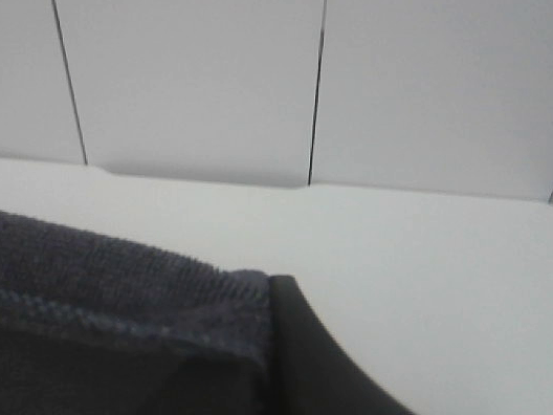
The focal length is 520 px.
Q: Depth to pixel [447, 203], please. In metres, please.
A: 0.714 metres
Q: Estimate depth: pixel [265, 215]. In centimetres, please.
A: 66.7 centimetres
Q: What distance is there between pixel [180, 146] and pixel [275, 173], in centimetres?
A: 13.5 centimetres
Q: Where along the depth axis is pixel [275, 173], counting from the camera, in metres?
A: 0.718 metres
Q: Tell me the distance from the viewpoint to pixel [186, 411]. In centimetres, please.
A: 6.9 centimetres
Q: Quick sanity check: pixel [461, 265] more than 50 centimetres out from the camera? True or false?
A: true
